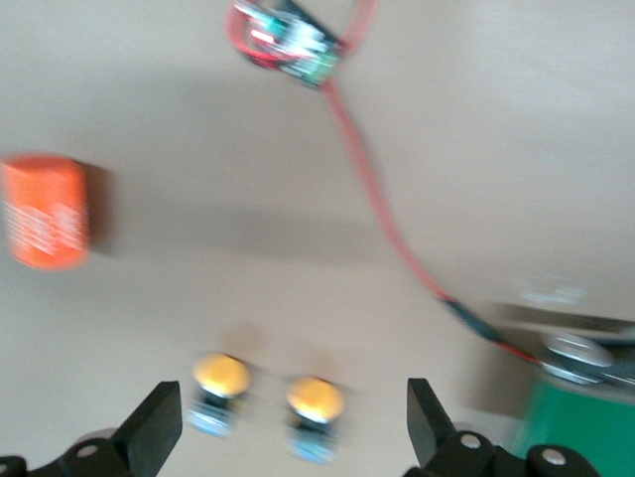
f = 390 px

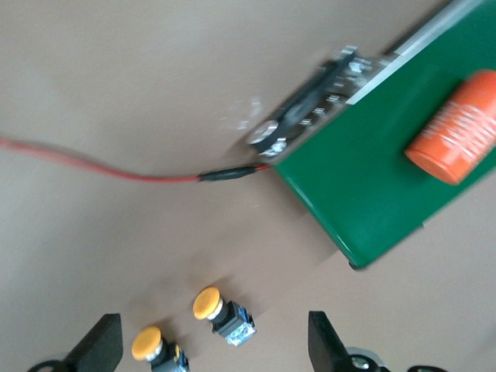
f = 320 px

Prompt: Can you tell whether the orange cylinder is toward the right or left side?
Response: right

